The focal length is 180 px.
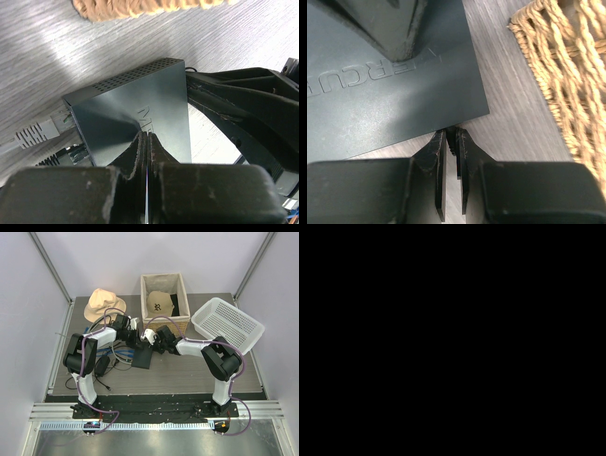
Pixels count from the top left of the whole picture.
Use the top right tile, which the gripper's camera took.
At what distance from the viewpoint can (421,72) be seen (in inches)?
4.67

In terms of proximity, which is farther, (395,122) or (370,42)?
(395,122)

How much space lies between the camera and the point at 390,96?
0.12 meters

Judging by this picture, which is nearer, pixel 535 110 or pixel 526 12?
pixel 526 12

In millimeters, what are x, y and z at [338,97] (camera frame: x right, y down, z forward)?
(-72, -9, 110)

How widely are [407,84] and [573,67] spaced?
106 mm

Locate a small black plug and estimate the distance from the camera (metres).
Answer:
(452, 140), 0.138 metres

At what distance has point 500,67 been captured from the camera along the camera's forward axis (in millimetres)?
156

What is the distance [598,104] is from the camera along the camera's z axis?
0.11 m

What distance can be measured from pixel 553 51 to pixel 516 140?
0.08 metres

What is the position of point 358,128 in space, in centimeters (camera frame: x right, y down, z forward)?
(-6.3, 1.1, 11.5)

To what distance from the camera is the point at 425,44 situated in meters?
0.12

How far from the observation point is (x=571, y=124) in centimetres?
15.7

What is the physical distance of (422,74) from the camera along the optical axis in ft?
0.39

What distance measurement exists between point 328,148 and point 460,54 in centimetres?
10.4

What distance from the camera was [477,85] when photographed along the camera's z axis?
12.7cm

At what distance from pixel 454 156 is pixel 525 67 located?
9.8cm

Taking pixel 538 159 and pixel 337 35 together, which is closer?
pixel 337 35
